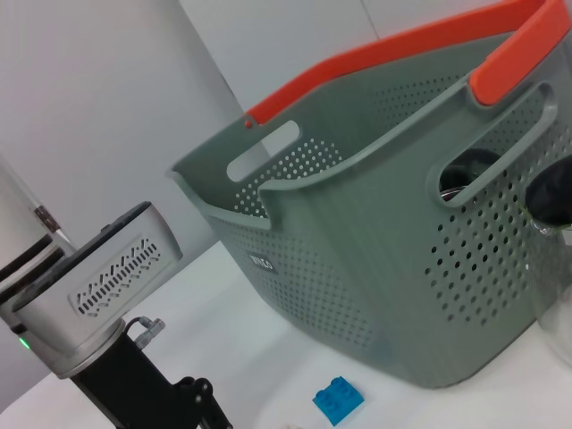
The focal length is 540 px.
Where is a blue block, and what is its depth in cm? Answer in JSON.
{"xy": [337, 399], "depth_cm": 42.5}
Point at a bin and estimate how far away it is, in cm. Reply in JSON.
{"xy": [358, 241], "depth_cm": 33.8}
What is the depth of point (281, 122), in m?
0.656
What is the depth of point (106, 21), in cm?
80.4
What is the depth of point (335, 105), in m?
0.675
